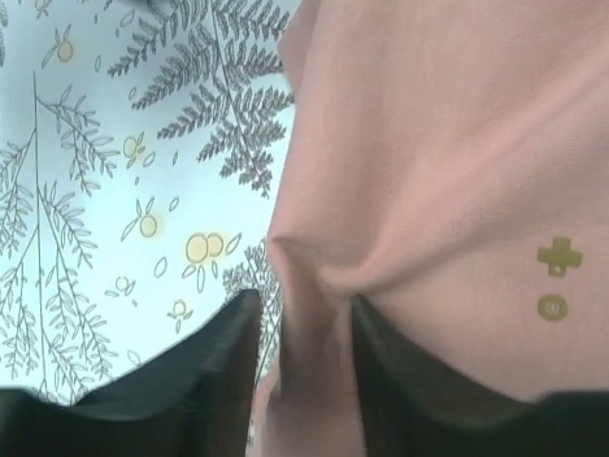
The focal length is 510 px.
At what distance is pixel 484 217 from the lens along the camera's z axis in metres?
0.134

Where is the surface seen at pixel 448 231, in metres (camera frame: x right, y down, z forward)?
(0.039, 0.001, 0.137)

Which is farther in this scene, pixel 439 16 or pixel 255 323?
pixel 439 16

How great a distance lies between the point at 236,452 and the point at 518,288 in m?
0.087

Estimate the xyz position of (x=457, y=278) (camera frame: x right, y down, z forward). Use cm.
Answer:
(4.3, 1.4, 14.1)

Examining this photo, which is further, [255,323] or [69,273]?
[69,273]

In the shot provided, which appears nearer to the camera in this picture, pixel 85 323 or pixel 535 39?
pixel 535 39

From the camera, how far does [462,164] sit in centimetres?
13.9

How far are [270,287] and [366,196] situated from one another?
0.060m

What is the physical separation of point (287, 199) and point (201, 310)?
0.240 ft

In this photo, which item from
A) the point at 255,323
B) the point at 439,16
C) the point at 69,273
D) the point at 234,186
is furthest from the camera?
the point at 69,273

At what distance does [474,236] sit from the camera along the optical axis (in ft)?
0.448

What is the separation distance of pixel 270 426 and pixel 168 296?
0.071 metres

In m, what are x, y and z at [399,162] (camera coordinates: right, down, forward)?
(0.027, -0.019, 0.145)

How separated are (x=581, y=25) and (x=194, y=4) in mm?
140

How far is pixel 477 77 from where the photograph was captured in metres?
0.140

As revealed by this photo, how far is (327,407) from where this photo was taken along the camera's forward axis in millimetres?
151

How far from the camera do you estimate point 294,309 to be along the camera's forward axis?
5.89 inches

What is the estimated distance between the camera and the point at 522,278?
0.447ft

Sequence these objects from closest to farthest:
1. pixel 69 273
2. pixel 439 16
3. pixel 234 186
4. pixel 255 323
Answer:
pixel 255 323 < pixel 439 16 < pixel 234 186 < pixel 69 273

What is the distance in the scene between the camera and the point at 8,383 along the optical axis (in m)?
0.224

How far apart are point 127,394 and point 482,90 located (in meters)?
0.117

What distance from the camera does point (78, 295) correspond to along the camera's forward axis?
21.4cm
